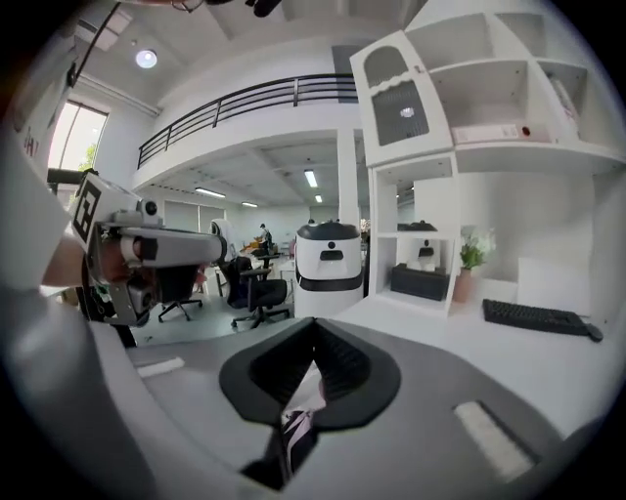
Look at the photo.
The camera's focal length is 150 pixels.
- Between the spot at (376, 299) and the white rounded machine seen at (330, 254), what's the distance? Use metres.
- ~0.562 metres
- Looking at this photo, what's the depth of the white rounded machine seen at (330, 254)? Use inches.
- Roughly 41.9 inches.
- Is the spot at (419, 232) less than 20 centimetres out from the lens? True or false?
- false
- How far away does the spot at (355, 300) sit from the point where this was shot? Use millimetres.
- Roughly 1113 millimetres.
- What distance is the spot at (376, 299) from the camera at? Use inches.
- That's 21.2 inches.
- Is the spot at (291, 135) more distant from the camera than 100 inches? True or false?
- false
